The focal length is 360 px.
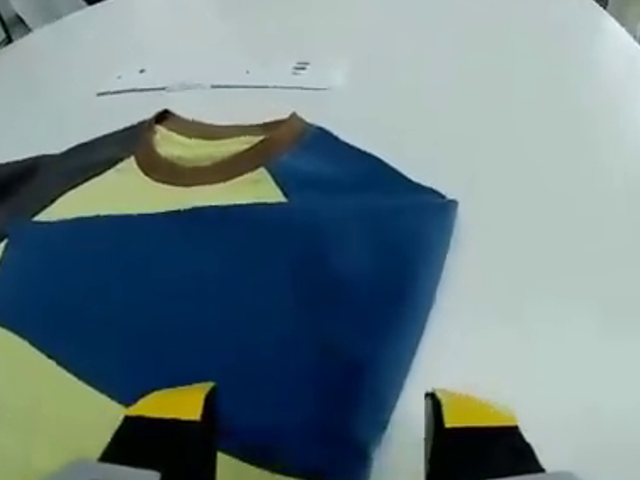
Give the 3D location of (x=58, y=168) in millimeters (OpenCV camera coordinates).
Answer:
(-239, -63, 258)

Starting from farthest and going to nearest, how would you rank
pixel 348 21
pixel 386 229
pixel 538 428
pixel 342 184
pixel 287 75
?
pixel 348 21 > pixel 287 75 > pixel 342 184 > pixel 386 229 > pixel 538 428

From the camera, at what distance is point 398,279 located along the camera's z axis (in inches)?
6.37

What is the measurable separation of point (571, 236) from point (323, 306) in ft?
0.488

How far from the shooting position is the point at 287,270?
173 millimetres

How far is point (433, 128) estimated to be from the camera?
23.4cm

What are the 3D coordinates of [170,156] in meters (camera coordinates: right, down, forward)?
(-0.110, -0.060, 0.241)

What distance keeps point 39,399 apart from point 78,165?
20.0 cm

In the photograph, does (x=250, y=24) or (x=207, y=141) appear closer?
(x=207, y=141)

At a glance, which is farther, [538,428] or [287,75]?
[287,75]

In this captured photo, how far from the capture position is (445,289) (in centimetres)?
16.5

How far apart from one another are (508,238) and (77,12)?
4.456ft

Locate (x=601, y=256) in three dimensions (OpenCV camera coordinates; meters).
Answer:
(0.164, 0.012, 0.161)

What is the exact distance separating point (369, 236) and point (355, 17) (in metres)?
0.330

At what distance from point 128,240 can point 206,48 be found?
11.10 inches

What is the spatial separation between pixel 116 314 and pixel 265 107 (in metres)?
0.190

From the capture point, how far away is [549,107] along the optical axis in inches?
9.56

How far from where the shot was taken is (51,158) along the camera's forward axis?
270 millimetres

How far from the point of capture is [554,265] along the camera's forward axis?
0.537 ft

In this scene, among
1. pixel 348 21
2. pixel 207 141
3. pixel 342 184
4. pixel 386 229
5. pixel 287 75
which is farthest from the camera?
pixel 348 21

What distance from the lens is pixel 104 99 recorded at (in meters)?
0.330

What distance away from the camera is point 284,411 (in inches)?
5.26
